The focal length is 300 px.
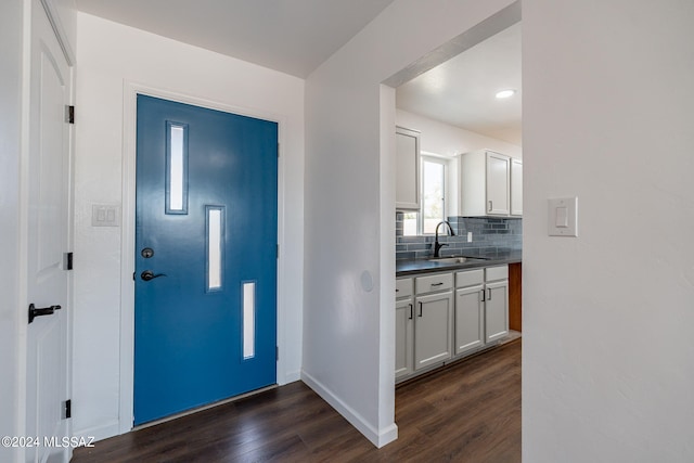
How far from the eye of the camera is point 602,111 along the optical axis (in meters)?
0.91

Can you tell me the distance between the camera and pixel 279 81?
2443 mm

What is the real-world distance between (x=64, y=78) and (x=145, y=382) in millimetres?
1780

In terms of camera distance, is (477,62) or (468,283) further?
(468,283)

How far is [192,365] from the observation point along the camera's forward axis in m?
2.06

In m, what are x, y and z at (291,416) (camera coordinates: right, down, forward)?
(-0.37, 1.23, 2.01)

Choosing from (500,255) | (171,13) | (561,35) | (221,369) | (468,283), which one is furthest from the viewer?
(500,255)

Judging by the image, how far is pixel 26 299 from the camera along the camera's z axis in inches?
40.4

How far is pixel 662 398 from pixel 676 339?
165 mm

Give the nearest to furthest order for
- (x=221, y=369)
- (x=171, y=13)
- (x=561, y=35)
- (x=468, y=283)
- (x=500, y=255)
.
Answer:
(x=561, y=35) < (x=171, y=13) < (x=221, y=369) < (x=468, y=283) < (x=500, y=255)

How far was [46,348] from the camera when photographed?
49.7 inches

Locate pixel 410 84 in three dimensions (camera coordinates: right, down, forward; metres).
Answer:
(0.55, -1.27, 2.60)

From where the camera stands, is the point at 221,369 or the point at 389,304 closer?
the point at 389,304

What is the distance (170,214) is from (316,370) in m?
1.56

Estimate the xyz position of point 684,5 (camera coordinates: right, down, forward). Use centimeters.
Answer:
(86, -57, 77)

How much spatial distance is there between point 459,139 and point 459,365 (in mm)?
2592

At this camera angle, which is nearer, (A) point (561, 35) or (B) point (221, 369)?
(A) point (561, 35)

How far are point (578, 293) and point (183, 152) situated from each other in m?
2.26

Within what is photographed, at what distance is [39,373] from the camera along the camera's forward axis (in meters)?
1.19

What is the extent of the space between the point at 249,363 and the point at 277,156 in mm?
1618

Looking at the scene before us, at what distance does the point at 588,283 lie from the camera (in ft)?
3.10

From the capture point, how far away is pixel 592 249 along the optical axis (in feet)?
3.07

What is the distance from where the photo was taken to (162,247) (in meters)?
1.98
